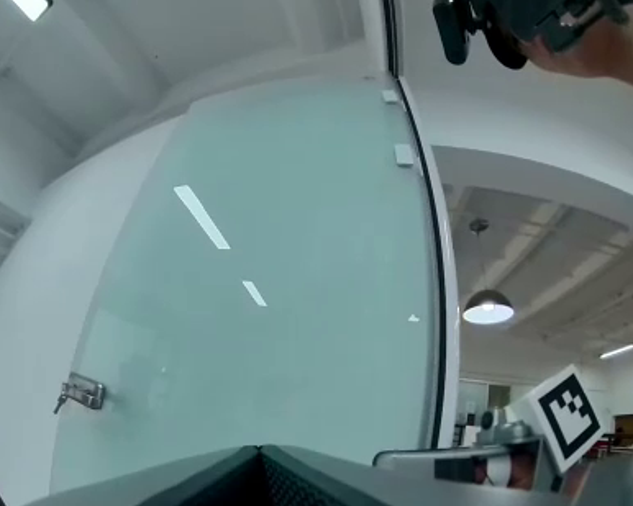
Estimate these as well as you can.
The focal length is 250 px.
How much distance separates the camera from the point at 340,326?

about 46.5 cm

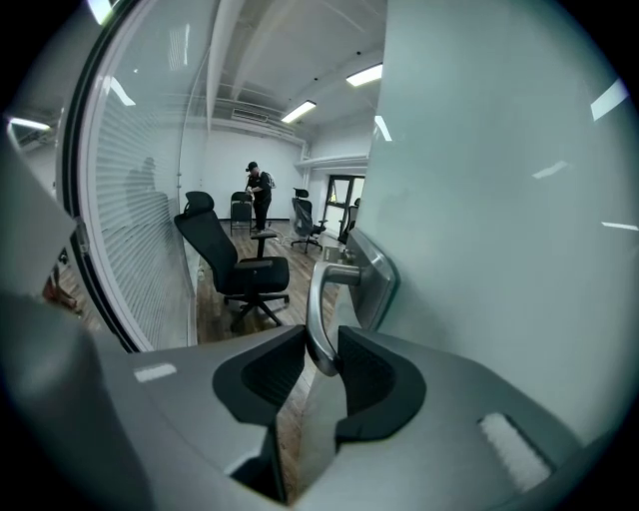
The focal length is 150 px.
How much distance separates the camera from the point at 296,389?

about 79.8 cm

